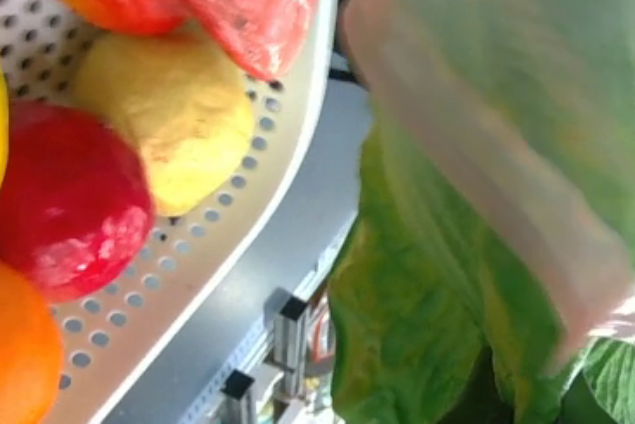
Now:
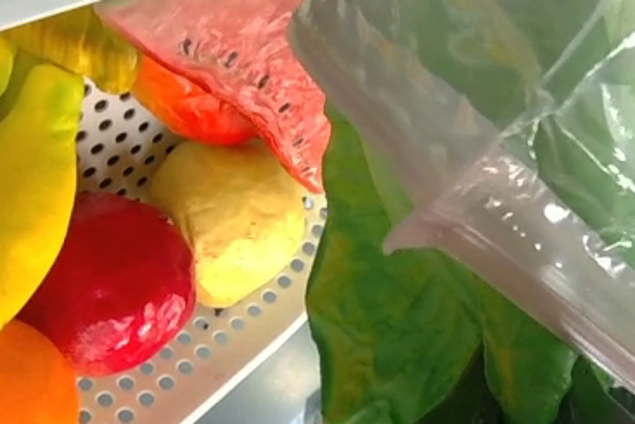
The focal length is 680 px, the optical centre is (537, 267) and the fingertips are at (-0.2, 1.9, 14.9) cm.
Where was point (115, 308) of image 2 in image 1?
[73, 227]
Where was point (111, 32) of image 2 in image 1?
out of view
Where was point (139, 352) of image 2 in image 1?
[105, 271]
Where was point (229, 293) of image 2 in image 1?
[184, 199]
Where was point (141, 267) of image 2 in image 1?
[92, 180]
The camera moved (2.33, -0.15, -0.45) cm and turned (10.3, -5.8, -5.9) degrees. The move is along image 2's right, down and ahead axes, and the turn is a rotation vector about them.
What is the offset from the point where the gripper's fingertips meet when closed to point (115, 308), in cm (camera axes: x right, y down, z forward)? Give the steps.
Match in image 1: (73, 227)
Lens distortion: small
Without the rotation = (73, 227) rotated by (-10.3, 5.8, 5.9) degrees = (168, 307)
Shift in x = 168 − 115 = 53 px
Pixels from centre = 168 − 537 = -369 px
Depth = (focal length × move right − pixels from centre × move ahead) ÷ shift = (680 × 2.33 − (-369) × (-0.45)) ÷ 53 = (1584.4 − 166.05) ÷ 53 = 1418.35 ÷ 53 = 26.8 cm
Right of the camera ≈ -16.8 cm
Down from the camera ≈ 1.6 cm
From the fingertips = (right, down, depth) − fingertips = (-16.8, 1.6, 26.8) − (-0.2, 1.9, 14.9) = (-16.6, -0.3, 11.9) cm
If I closed now, would that point be between the fingertips? no
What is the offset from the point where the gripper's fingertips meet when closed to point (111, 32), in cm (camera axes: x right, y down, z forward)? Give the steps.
Match in image 1: out of view, so can't triangulate
Depth ≈ 20.9 cm
Right of the camera ≈ -13.3 cm
Down from the camera ≈ -7.3 cm
From the fingertips = (right, down, depth) − fingertips = (-13.3, -7.3, 20.9) − (-0.2, 1.9, 14.9) = (-13.1, -9.2, 6.0) cm
If I closed now, would that point be between the fingertips? no
